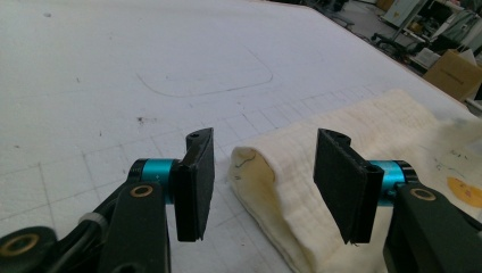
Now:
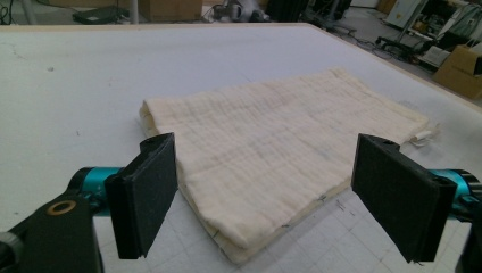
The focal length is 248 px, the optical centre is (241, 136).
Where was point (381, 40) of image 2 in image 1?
[376, 37]
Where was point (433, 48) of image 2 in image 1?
[425, 50]
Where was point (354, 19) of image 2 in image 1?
[352, 13]
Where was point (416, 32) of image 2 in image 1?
[411, 32]
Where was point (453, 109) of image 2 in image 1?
[439, 102]
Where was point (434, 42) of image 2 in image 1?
[427, 44]
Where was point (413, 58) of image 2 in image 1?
[405, 58]
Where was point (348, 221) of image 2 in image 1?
hidden
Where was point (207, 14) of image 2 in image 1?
out of view
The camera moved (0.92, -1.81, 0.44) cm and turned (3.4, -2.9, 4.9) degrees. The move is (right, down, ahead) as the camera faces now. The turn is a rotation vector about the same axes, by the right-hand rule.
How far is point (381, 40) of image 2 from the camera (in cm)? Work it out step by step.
Same point in image 1: (376, 37)
Lens distortion: small
Without the rotation = (376, 37) rotated by (-3.4, 2.9, -4.9) degrees = (381, 40)
Parallax in x = 381 - 381 = 0 px, too small to triangulate
Depth ~ 327.5 cm
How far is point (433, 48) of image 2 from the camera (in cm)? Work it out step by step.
Same point in image 1: (425, 50)
Lens distortion: small
Without the rotation = (425, 50) rotated by (-3.4, 2.9, -4.9) degrees = (433, 47)
Parallax in y = 47 - 48 = -1 px, too small to triangulate
Depth ~ 285.5 cm
